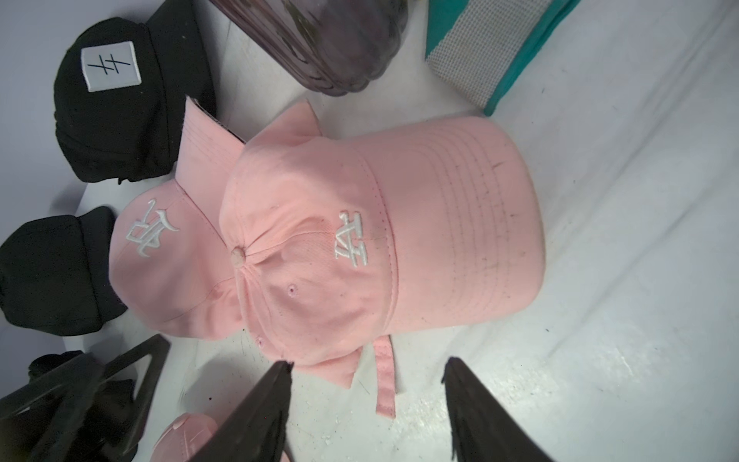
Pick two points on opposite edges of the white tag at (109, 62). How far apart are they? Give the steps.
Real span: about 4.6 cm
Edges: (107, 44), (113, 88)
Span in the image = sqrt((113 - 107)^2 + (88 - 44)^2) = 44 px
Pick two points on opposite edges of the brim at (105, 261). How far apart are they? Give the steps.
Real span: about 17.6 cm
Edges: (94, 209), (117, 316)
Span in the image = sqrt((117 - 94)^2 + (316 - 209)^2) = 109 px
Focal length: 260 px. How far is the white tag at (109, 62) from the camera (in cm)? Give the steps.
Distance = focal length * real span / span in the image = 260 * 4.6 / 44 = 27.2 cm
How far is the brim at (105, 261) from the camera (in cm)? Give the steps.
Distance = focal length * real span / span in the image = 260 * 17.6 / 109 = 42.0 cm
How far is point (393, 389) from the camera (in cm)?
21.1
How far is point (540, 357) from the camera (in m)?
0.16
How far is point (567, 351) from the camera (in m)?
0.15
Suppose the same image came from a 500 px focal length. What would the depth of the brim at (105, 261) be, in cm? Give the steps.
Distance = focal length * real span / span in the image = 500 * 17.6 / 109 = 80.7 cm
